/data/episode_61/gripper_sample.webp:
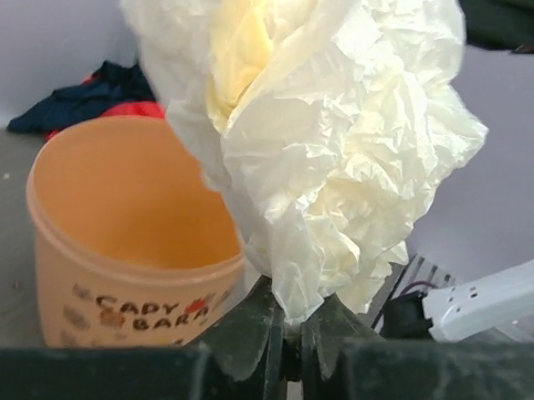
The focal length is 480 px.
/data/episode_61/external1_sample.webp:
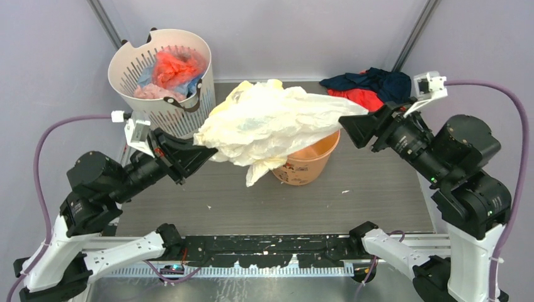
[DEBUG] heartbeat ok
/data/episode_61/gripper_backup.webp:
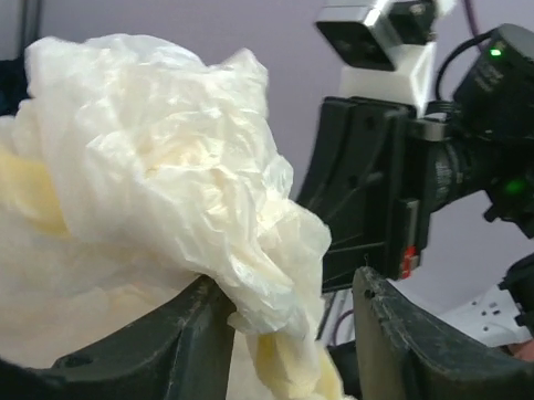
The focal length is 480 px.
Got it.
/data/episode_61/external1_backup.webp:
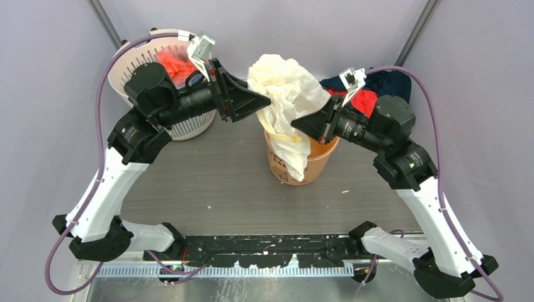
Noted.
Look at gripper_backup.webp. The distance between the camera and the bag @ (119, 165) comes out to 0.121 m.
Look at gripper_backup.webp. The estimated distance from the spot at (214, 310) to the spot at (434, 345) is 0.053 m.
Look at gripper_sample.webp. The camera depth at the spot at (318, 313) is 0.098 m.
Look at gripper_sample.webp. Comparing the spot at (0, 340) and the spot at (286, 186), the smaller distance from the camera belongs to the spot at (286, 186).
